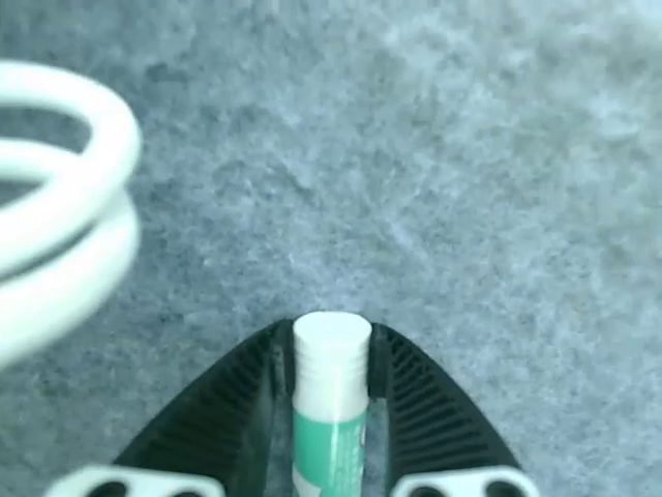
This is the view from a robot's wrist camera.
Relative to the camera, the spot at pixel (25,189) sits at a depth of 11.4 centimetres.
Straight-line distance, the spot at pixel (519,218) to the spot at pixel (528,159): 1.4 centimetres.
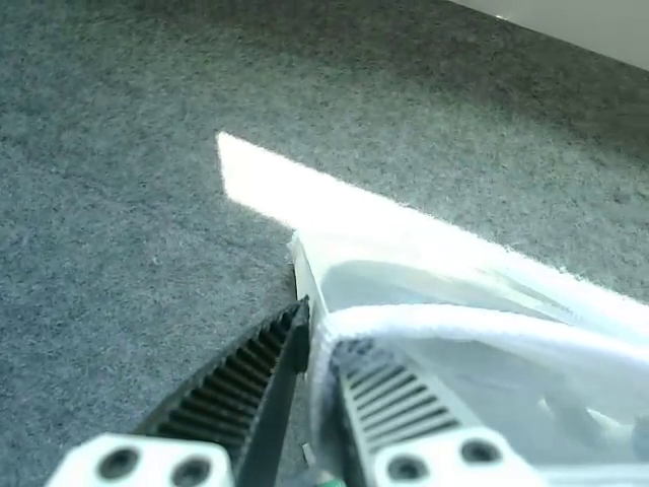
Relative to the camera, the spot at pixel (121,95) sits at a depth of 37.0 centimetres.
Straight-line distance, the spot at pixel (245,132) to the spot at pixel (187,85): 6.7 centimetres.
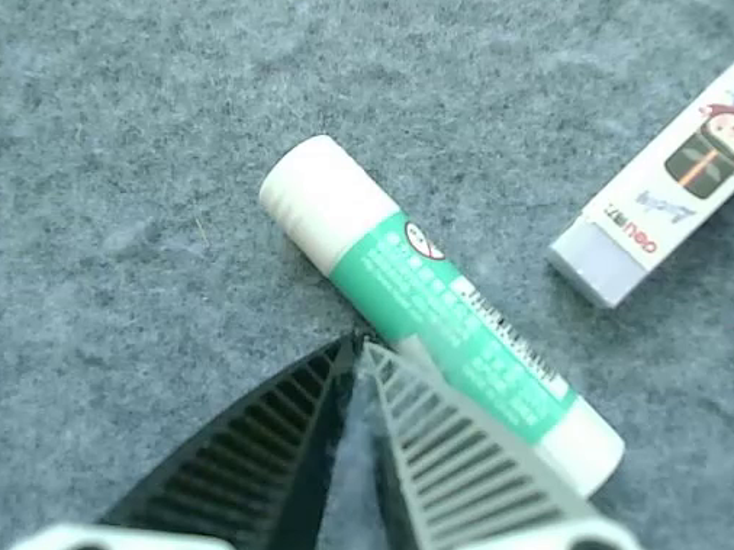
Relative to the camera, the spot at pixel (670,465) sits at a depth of 12.8 centimetres.
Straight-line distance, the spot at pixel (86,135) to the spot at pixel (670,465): 14.2 centimetres.
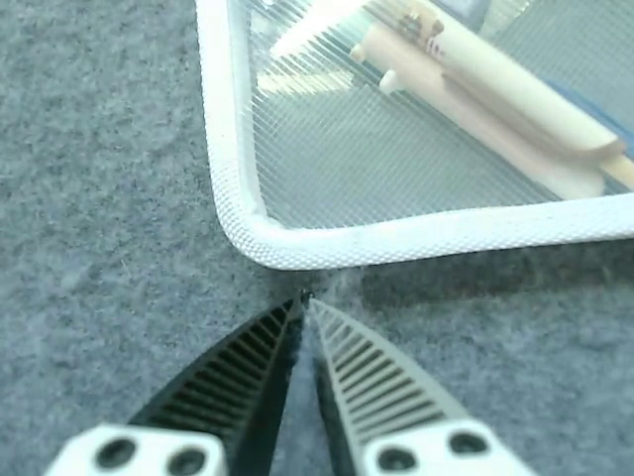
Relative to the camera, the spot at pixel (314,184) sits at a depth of 14.1 centimetres.
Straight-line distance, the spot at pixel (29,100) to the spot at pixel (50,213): 4.2 centimetres.
